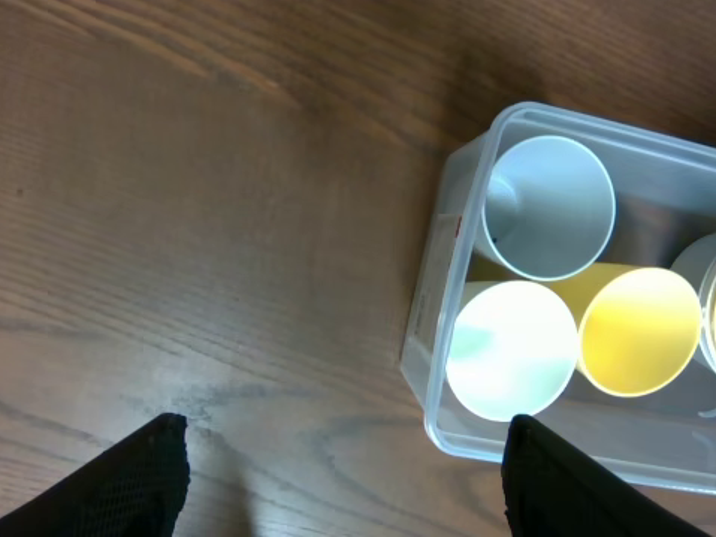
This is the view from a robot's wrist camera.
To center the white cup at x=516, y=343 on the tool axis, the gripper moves 3.8 inches right and 3.2 inches down.
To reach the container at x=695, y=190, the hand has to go right.
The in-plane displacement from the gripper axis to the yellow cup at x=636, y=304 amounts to 6.8 inches right and 2.8 inches down.
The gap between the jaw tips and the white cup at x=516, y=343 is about 7.7 inches.
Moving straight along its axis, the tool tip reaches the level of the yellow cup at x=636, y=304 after 6.8 inches.
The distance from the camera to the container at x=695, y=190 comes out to 12.3 inches.
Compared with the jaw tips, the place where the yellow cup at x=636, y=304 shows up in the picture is higher.
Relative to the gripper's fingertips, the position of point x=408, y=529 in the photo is lower.
